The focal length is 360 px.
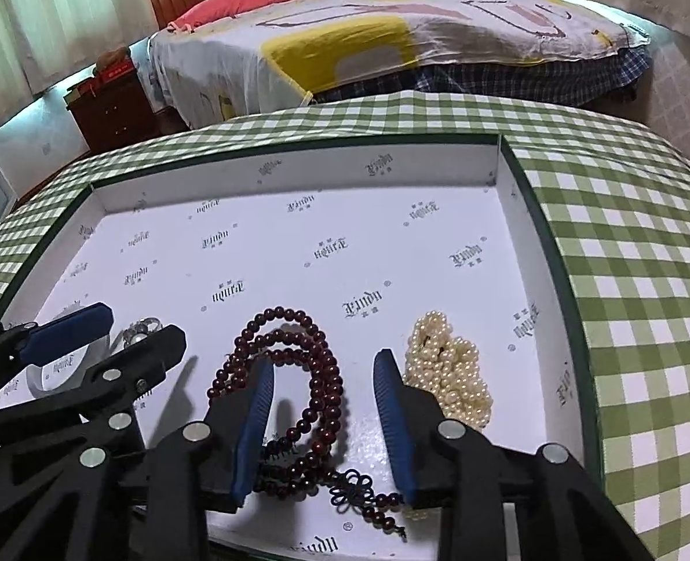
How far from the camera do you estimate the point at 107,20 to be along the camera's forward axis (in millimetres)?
1323

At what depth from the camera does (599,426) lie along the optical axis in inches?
3.06

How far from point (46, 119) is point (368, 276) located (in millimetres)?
2542

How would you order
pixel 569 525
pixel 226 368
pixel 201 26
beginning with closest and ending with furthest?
pixel 569 525 < pixel 226 368 < pixel 201 26

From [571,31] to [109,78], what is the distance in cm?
209.8

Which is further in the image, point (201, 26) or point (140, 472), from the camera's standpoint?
point (201, 26)

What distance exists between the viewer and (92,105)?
1410 millimetres

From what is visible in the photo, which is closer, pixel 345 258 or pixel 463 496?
pixel 463 496

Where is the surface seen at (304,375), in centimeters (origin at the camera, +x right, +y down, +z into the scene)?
(-1.6, 3.9, 14.2)

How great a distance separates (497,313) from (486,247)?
1.62 inches

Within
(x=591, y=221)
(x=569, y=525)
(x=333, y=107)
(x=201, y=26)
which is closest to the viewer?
(x=569, y=525)

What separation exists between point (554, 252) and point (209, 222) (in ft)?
0.663

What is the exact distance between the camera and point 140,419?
135 millimetres

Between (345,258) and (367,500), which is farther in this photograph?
(345,258)

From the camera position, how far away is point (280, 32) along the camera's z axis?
0.403 meters

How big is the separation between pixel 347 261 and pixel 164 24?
236.2 cm

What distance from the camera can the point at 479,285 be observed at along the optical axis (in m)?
0.158

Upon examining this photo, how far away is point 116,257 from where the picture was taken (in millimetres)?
217

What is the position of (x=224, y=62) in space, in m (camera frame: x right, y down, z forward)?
(-0.185, -0.345, 0.460)

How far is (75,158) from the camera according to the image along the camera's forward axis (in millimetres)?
1777

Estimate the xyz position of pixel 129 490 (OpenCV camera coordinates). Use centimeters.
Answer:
(-4.7, 4.8, 5.8)

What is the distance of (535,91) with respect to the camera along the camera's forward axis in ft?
1.956

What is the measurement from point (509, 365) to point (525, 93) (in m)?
0.690
